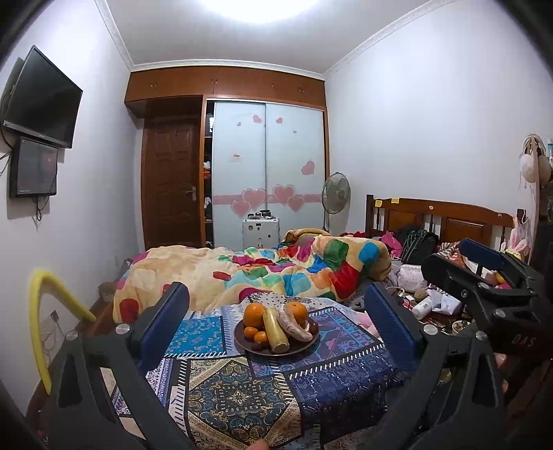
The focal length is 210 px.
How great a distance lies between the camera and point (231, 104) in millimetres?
2167

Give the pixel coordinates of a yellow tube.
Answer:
(35,311)

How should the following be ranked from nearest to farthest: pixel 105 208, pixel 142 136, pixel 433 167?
pixel 433 167 < pixel 105 208 < pixel 142 136

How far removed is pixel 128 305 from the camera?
0.647 m

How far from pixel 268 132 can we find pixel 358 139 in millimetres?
1023

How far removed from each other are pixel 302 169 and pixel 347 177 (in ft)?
1.830

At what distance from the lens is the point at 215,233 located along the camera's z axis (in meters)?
2.303

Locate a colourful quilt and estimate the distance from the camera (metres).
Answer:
[277,270], 0.998 metres

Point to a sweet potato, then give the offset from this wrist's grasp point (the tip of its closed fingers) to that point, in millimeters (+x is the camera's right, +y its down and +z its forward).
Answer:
(294,327), offset (34, 175, 261)

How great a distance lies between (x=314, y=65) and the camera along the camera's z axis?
213.6cm

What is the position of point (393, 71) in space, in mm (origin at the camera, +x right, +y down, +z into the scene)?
(1029, -1340, 1303)

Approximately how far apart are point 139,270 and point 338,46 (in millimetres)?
2644

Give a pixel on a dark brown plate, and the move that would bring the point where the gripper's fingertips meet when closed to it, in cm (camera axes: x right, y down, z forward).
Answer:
[242,341], offset (-7.6, 22.3, 27.9)

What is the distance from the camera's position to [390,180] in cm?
163.0

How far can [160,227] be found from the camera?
8.642 ft

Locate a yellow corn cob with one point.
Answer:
(275, 328)

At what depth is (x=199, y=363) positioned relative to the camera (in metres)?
0.343

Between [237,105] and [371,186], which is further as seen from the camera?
[237,105]

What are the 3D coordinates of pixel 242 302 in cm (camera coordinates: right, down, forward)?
(-12.3, 27.8, 70.2)

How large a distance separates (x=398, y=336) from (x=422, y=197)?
63.87 inches

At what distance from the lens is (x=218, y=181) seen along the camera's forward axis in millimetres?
2258

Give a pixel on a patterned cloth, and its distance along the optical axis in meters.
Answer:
(242, 398), 0.257 meters

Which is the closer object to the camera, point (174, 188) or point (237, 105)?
point (237, 105)
